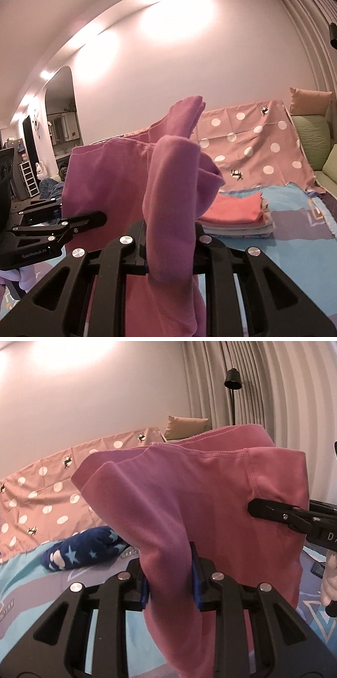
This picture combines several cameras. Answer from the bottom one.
Operator: How far back from the lens is pixel (x=60, y=401)?
Robot: 32.0 inches.
Operator: Along the viewing direction, how far away is pixel (x=271, y=420)?
Robot: 33.4 inches.
Operator: Say the depth of the polka-dot sheet located at (x=40, y=496).
Robot: 30.9 inches.
Operator: what is distance between pixel (x=256, y=518) and the polka-dot sheet located at (x=40, y=496)
Robot: 44.2 inches.
Operator: I want to know how far pixel (x=200, y=474) is from the camera.
Robot: 5.5 inches.
